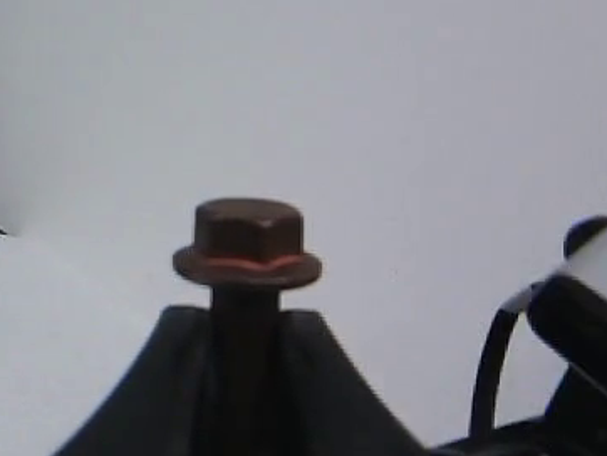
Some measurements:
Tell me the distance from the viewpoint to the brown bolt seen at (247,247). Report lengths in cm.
11.2 cm or so.
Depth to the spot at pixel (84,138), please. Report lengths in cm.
Depth: 82.4 cm.
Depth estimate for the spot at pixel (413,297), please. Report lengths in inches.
Close to 28.4 in.
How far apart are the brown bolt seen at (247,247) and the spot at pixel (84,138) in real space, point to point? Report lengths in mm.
I get 750 mm.
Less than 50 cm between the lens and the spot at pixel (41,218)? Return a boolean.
False
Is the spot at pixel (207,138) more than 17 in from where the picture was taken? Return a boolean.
True
